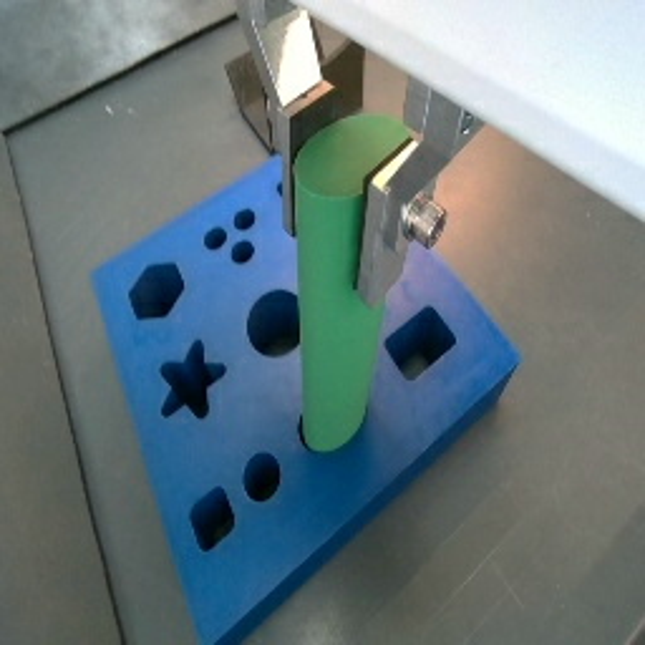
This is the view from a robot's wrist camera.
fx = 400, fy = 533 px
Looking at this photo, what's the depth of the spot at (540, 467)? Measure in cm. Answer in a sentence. Measured from the camera, the spot at (540, 467) is 27.4 cm away.
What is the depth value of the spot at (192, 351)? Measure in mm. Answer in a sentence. In this image, the depth of the spot at (192, 351) is roughly 277 mm.
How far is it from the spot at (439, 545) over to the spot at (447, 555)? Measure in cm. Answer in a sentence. The actual distance between the spot at (439, 545) and the spot at (447, 555) is close to 0.6 cm.
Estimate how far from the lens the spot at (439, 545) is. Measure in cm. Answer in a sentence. Seen from the camera, the spot at (439, 545) lies at a depth of 25.8 cm.
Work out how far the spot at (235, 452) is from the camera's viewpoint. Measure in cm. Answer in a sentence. Looking through the camera, the spot at (235, 452) is about 24.1 cm away.
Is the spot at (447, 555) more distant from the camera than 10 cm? Yes
